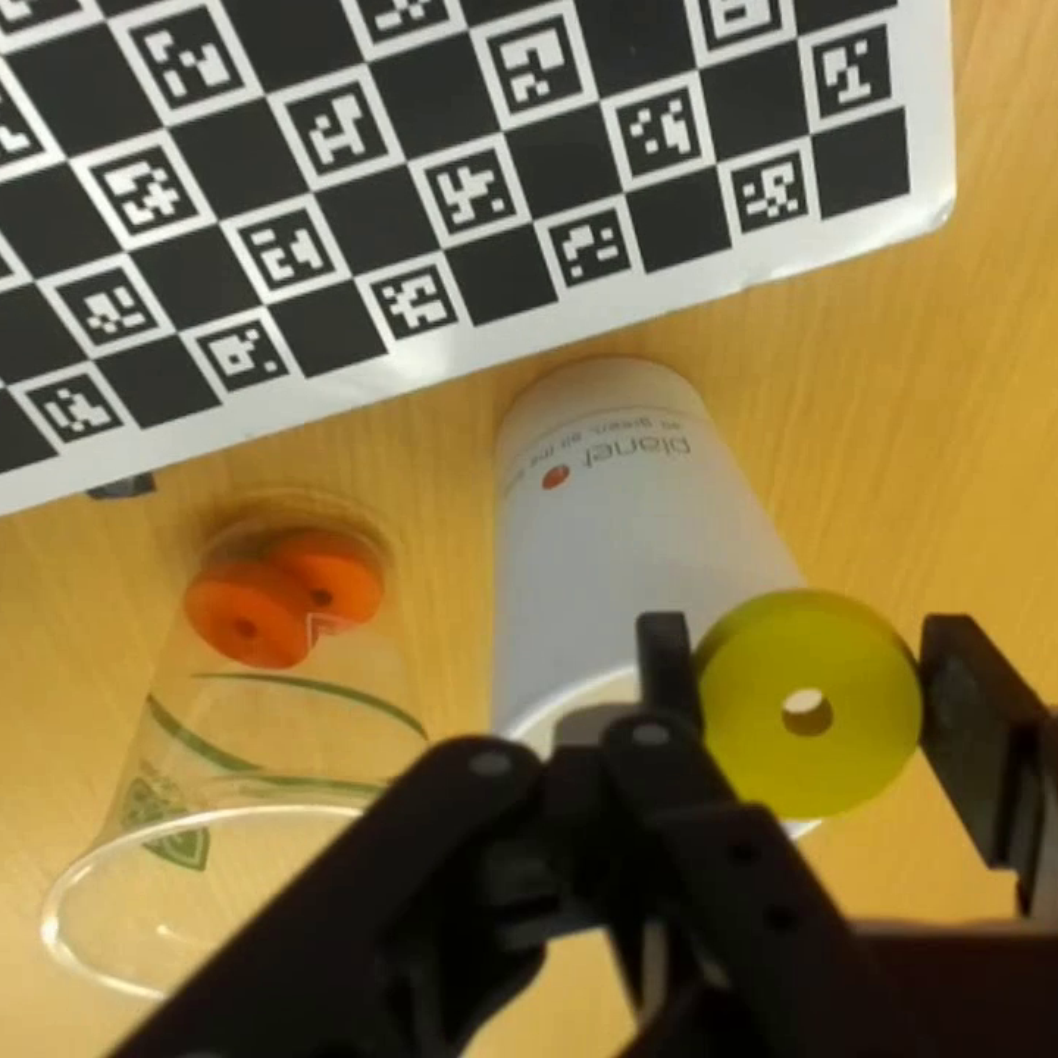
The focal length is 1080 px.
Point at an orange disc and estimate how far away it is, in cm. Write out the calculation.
Location: (247, 612)
Opposite edges: (185, 615), (306, 615)
Span in the image = 306 - 185 = 121 px
True span ≈ 3.2 cm
Distance from the camera = focal length * true span / span in the image = 1080 * 3.2 / 121 = 28.6 cm
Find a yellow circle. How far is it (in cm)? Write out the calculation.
Location: (808, 758)
Opposite edges: (797, 591), (826, 816)
Span in the image = sqrt((826 - 797)^2 + (816 - 591)^2) = 227 px
True span ≈ 3.6 cm
Distance from the camera = focal length * true span / span in the image = 1080 * 3.6 / 227 = 17.1 cm
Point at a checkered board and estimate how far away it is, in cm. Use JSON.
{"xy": [90, 232], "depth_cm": 21.2}
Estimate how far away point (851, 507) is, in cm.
33.1
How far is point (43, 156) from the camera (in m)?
0.20
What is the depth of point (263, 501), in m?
0.29
